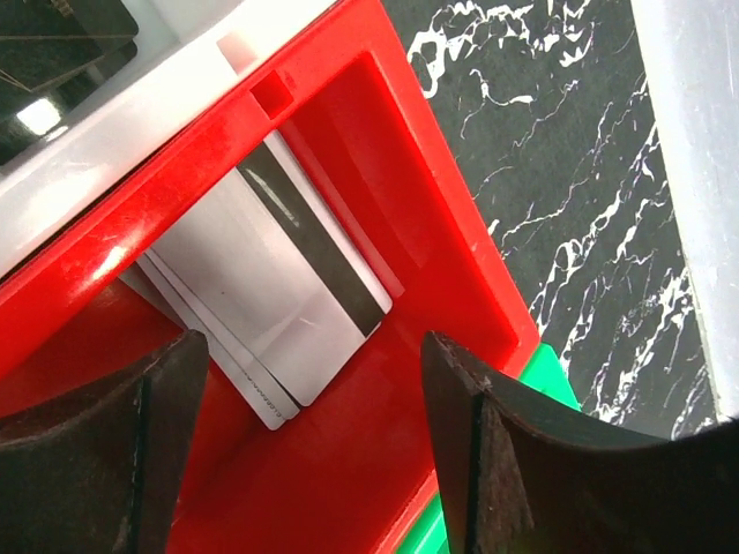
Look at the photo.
Q1. Which has the larger depth value, the spot at pixel [342, 499] or the spot at pixel [338, 224]?
A1. The spot at pixel [338, 224]

Q2. Camera-to-red bin at [423, 173] range? [cm] Round it. Write numbers in words.
A2. Thirteen centimetres

Q3. Going by depth from the camera, is the spot at pixel [425, 377] the nearer one relative to the spot at pixel [405, 431]?
A3. Yes

